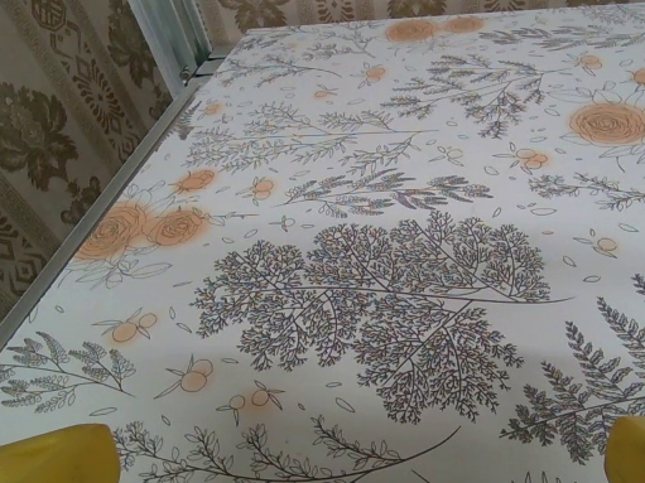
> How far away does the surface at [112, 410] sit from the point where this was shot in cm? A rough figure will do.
20 cm
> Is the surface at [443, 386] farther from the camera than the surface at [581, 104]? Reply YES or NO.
NO
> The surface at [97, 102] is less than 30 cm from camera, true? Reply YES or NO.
NO
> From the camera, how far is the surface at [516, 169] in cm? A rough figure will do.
25 cm
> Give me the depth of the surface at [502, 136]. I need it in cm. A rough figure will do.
27 cm
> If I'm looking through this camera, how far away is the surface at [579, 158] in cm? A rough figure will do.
24 cm
